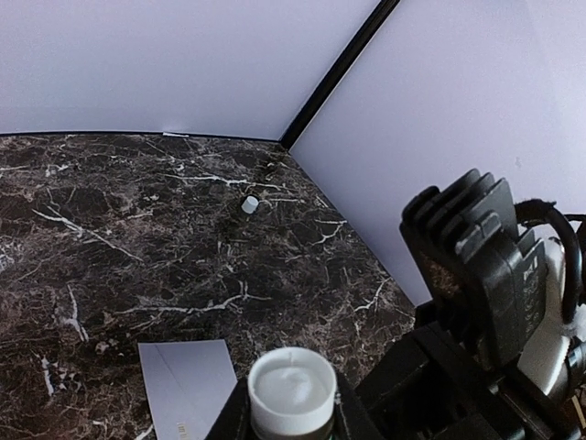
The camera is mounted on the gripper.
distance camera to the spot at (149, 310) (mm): 339
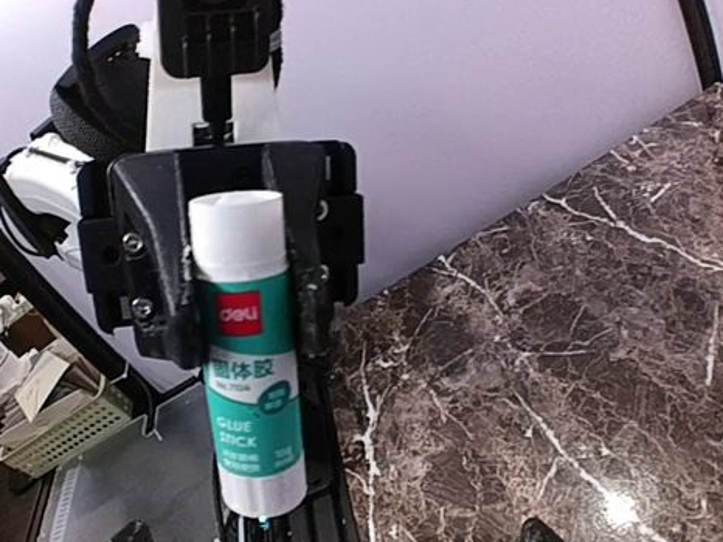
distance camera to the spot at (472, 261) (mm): 644
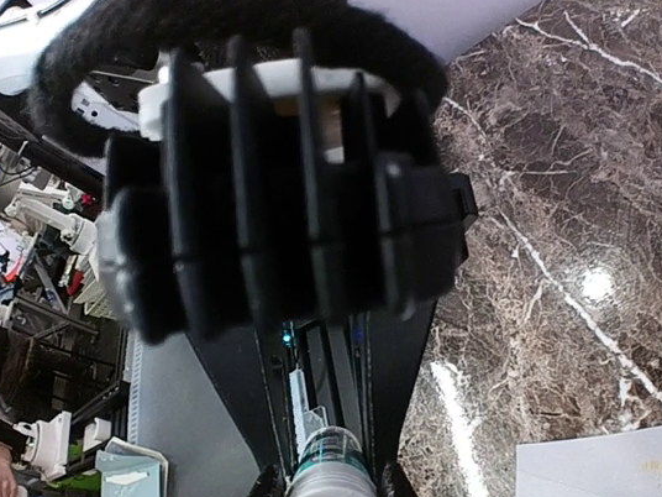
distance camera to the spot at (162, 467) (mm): 512
